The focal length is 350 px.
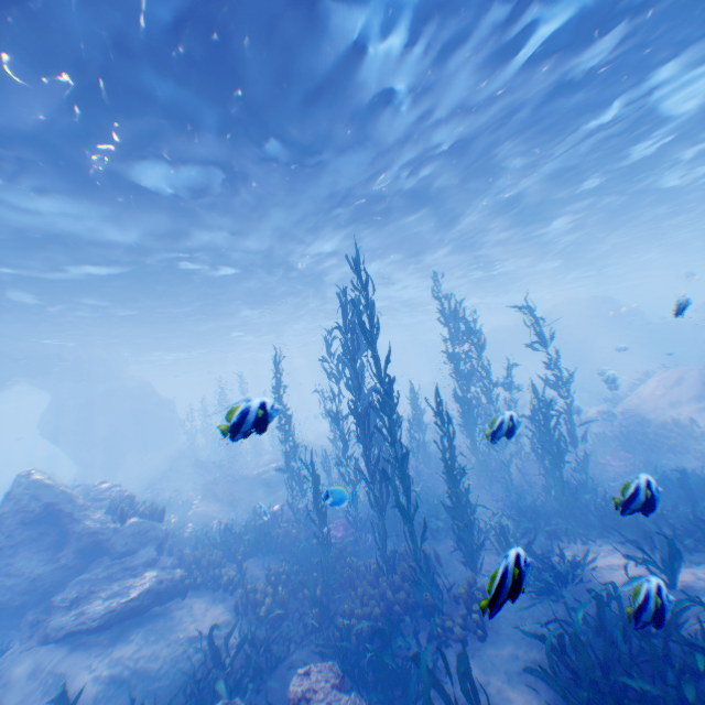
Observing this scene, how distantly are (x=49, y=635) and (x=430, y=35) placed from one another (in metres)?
15.8

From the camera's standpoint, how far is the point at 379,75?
336 inches

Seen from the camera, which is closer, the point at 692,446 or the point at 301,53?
the point at 301,53

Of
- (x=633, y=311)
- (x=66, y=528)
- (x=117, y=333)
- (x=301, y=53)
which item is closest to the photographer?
(x=301, y=53)

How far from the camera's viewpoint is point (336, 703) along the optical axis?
5.20 meters

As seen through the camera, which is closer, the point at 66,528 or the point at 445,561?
the point at 445,561

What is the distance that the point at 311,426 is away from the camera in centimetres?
4772

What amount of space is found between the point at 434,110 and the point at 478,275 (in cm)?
2220

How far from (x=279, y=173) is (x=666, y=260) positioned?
47.8 meters

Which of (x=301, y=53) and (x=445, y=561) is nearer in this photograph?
(x=301, y=53)

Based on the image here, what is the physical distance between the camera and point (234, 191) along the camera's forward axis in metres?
12.0

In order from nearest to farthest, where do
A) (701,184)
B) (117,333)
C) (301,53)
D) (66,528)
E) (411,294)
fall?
(301,53)
(66,528)
(701,184)
(117,333)
(411,294)

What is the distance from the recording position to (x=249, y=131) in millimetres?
9508

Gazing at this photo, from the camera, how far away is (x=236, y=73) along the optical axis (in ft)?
25.5

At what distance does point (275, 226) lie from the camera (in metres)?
15.0

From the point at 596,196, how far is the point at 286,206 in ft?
52.7

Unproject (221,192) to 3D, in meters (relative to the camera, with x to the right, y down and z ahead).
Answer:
(-4.42, -5.42, 11.93)

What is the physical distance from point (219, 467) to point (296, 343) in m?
22.9

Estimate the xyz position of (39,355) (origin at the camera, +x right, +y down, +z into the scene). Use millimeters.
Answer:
(-21782, 191, 24500)

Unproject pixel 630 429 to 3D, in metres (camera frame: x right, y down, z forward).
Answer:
(11.98, 3.30, 15.19)

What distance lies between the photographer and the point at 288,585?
979 centimetres

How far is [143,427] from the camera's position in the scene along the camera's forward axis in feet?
106

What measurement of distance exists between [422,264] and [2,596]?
24022 mm
